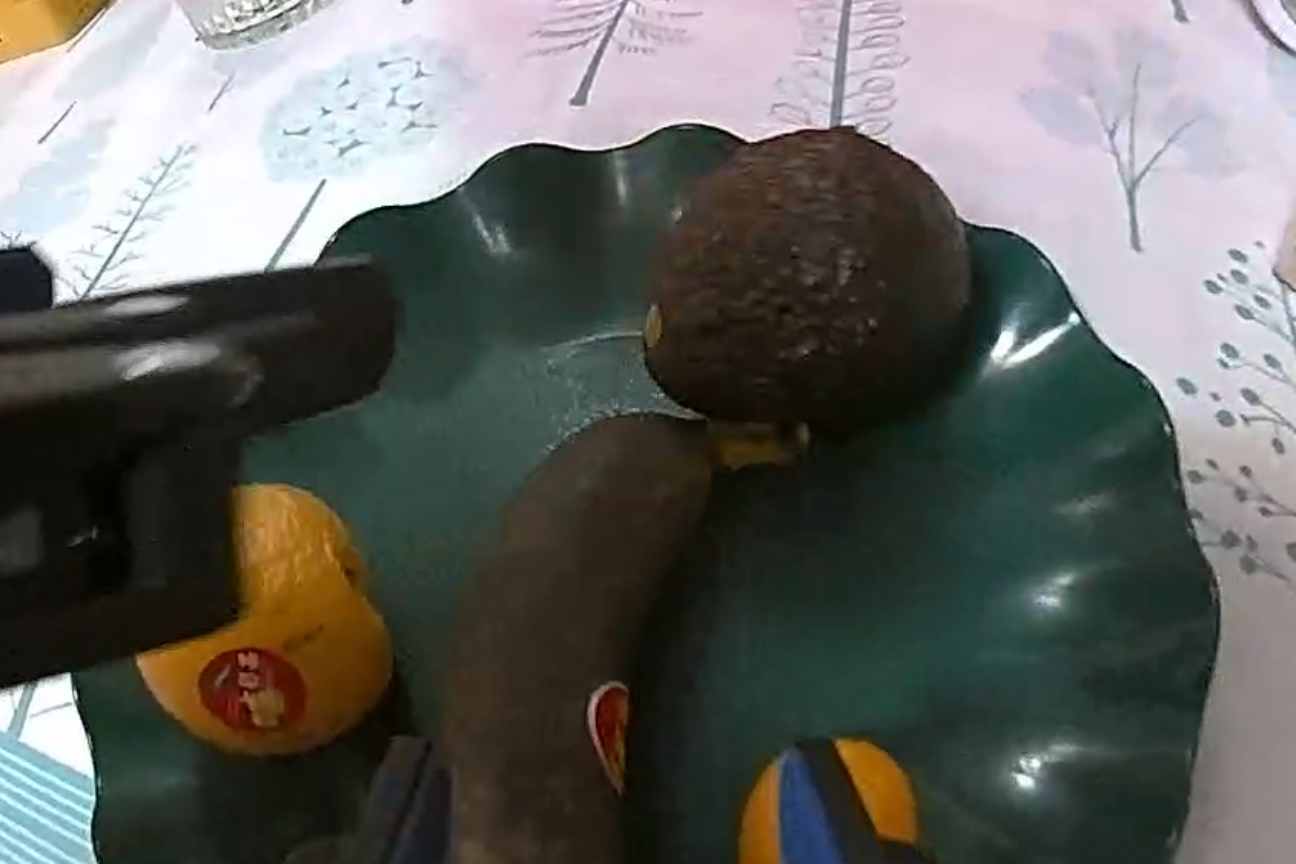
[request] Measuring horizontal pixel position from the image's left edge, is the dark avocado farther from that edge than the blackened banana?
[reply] Yes.
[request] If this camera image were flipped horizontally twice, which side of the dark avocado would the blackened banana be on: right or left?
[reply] Left.
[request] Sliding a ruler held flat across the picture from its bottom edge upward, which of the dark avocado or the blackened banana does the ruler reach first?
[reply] The blackened banana.
